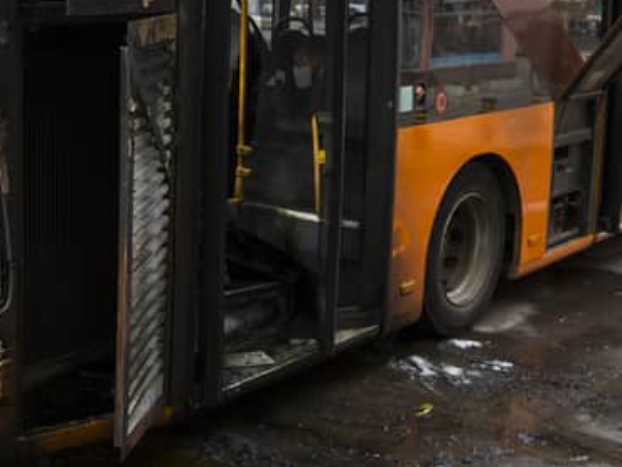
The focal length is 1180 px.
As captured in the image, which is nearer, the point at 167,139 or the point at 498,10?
the point at 167,139

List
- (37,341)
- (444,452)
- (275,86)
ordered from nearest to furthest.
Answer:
(37,341)
(444,452)
(275,86)

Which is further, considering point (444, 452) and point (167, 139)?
point (444, 452)

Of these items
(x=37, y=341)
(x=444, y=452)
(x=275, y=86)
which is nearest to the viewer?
(x=37, y=341)

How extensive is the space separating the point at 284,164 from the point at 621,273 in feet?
12.3

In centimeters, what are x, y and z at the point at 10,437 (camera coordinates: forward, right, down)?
(438, -111, 76)

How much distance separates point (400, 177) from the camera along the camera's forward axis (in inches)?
247

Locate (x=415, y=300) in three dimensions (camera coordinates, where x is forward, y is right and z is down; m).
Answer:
(6.72, 0.57, 0.36)

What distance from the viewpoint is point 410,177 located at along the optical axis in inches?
251

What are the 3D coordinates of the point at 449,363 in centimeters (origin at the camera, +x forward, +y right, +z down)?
(687, 76, 72)

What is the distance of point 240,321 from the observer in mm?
5952

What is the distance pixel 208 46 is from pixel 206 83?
0.15m

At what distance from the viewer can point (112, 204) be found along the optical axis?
4920mm

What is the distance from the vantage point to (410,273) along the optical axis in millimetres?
6578

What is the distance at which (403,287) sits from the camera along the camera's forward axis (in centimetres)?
654

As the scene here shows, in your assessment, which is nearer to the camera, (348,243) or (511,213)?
(348,243)

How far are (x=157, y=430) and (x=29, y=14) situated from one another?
2.17 m

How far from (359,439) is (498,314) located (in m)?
2.57

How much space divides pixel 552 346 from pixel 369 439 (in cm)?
207

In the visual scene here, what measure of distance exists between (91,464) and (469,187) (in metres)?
3.04

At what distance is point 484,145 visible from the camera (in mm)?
7073

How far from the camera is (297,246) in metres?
6.41

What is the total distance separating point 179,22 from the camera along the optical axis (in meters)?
4.66
